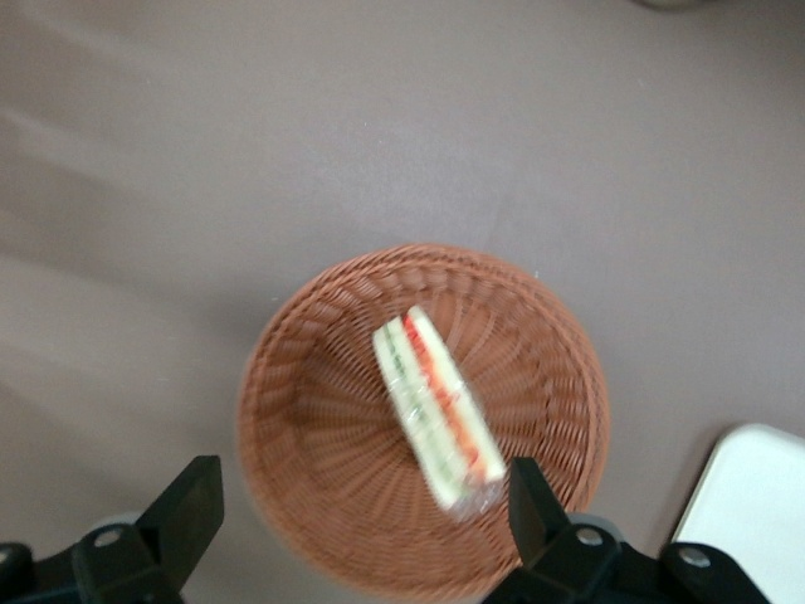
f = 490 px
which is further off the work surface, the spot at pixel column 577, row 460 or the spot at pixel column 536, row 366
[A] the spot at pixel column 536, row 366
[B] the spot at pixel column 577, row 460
[B] the spot at pixel column 577, row 460

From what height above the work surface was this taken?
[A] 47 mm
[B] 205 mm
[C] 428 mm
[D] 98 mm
[C] 428 mm

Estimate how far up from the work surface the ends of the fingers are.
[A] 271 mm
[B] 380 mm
[A] 271 mm

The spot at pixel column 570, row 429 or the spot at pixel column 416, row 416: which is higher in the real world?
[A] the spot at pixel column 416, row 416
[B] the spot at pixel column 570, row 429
[A] the spot at pixel column 416, row 416

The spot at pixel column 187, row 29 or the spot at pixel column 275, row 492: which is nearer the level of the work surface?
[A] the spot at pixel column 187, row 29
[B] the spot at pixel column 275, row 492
[A] the spot at pixel column 187, row 29

